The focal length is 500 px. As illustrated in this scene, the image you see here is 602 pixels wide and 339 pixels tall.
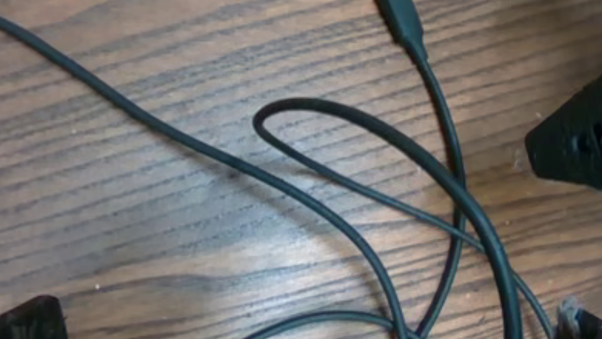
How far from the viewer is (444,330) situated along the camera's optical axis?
0.202 metres

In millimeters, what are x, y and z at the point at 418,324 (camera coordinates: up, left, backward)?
(-62, -47, -201)

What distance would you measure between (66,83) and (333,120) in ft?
0.350

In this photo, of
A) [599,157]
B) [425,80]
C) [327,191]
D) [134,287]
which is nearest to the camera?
[599,157]

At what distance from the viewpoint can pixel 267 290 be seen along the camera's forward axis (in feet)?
0.630

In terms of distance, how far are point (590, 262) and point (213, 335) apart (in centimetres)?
16.8

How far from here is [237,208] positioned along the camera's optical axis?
19.7 centimetres

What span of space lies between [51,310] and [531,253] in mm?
194

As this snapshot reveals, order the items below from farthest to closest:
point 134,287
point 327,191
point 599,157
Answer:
point 327,191 > point 134,287 > point 599,157

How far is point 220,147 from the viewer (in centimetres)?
20.1

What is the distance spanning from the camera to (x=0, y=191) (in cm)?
18.1

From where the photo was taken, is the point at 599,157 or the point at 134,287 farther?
the point at 134,287

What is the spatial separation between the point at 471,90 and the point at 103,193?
0.543 ft

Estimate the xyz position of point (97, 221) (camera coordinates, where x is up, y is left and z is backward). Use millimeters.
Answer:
(-19, 74, -185)

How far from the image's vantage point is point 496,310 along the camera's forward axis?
0.209 m

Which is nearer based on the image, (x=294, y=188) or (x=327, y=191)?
(x=294, y=188)

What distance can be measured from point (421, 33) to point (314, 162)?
0.080 meters

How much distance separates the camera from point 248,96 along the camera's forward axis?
0.208m

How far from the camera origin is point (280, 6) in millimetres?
220

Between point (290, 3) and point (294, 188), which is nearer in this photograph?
point (294, 188)

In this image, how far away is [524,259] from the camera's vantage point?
0.217 metres

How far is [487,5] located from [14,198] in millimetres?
225

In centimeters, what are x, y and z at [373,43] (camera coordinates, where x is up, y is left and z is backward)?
(5.7, -3.3, -22.5)
